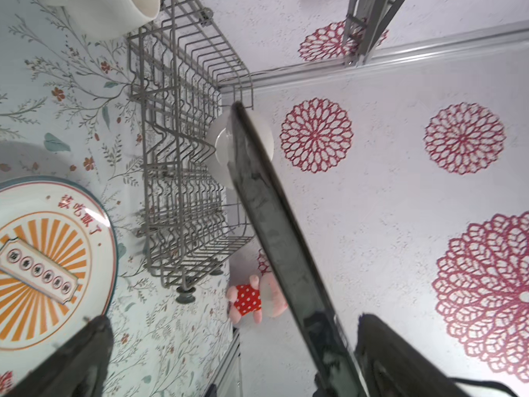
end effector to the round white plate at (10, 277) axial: 0.094 metres
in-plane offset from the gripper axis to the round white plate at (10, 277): 0.192 metres to the left, 0.075 metres down
